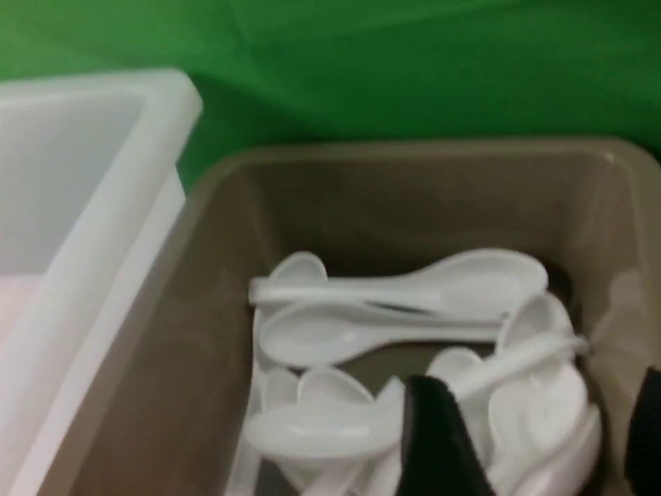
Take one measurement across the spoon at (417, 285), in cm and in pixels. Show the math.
True size ≈ 14.7 cm
Endpoints: (250, 285), (546, 285)
Size in pixels = 546 − 250 = 296 px
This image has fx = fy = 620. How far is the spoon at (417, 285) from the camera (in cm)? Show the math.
Depth = focal length × true size ÷ size in pixels = 620 × 14.7 ÷ 296 = 30.8 cm
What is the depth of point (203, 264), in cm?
30.1
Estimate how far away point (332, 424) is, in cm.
26.1
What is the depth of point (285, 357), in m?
0.300
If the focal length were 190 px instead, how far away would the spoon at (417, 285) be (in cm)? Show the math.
Depth = focal length × true size ÷ size in pixels = 190 × 14.7 ÷ 296 = 9.4 cm
